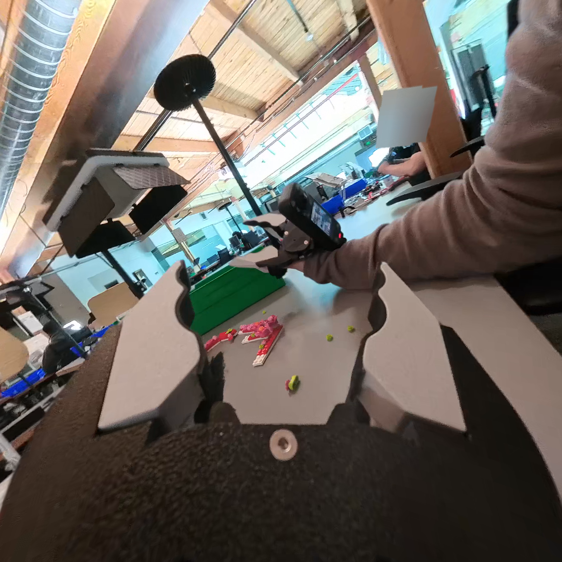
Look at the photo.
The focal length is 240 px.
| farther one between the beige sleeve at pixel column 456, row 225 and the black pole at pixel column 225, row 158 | black pole |
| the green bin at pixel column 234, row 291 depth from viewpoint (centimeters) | 55.9 |
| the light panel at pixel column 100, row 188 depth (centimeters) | 45.8 |
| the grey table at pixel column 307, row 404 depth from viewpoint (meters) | 0.205 |
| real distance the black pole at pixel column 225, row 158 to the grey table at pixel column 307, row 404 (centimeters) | 166.7 |
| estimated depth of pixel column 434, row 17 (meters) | 4.001 |
